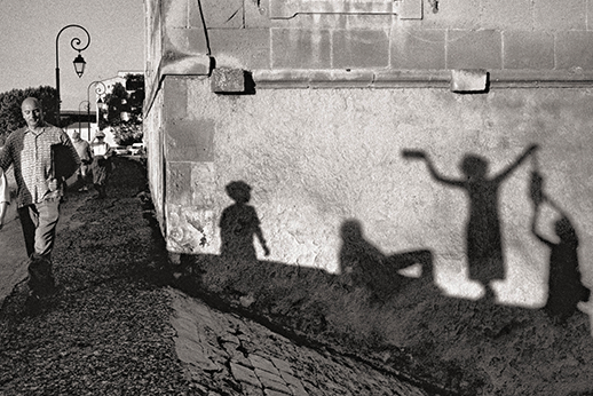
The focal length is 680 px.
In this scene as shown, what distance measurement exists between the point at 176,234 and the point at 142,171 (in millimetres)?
13550

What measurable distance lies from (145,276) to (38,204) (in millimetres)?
1269

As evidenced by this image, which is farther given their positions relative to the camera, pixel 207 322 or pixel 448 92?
pixel 448 92

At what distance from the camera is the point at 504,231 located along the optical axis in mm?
6738

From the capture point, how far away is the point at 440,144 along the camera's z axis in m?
6.70

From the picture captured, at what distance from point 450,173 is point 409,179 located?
0.42 m

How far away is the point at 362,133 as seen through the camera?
261 inches

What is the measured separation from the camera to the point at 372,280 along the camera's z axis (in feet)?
21.7

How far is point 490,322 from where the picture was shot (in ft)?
22.0

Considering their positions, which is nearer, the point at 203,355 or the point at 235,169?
the point at 203,355

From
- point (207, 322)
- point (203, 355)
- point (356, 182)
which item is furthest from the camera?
point (356, 182)

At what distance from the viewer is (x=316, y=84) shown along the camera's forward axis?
6.56 m

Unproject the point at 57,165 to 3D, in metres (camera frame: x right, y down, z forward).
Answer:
(-1.98, -0.27, 5.64)

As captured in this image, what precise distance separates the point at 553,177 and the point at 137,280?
4167 mm

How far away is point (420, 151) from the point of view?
6.67m

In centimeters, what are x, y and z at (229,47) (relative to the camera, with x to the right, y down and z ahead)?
(-64, -143, 651)

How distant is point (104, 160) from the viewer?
1416 cm

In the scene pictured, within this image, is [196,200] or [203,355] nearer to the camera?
[203,355]

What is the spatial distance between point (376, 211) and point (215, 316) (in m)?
1.89

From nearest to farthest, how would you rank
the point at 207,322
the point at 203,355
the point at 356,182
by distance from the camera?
the point at 203,355 < the point at 207,322 < the point at 356,182

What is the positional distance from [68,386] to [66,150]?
234 centimetres

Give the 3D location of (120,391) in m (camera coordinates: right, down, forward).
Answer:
(-1.02, 1.13, 3.92)

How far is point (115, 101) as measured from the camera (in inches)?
1797
